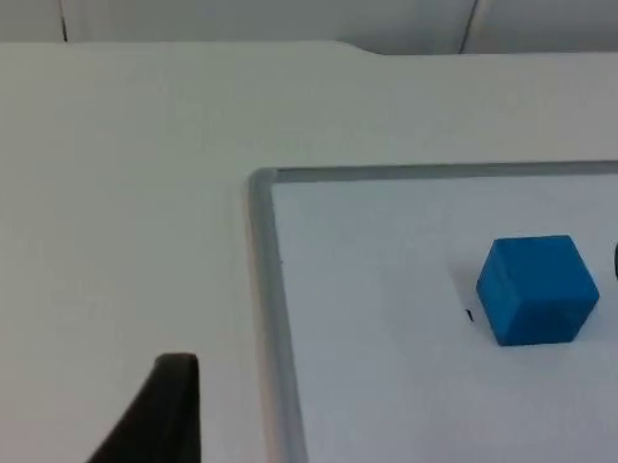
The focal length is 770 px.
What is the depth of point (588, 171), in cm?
62.6
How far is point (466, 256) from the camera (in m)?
0.551
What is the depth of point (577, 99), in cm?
70.2
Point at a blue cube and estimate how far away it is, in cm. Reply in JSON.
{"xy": [536, 287], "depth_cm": 46.7}
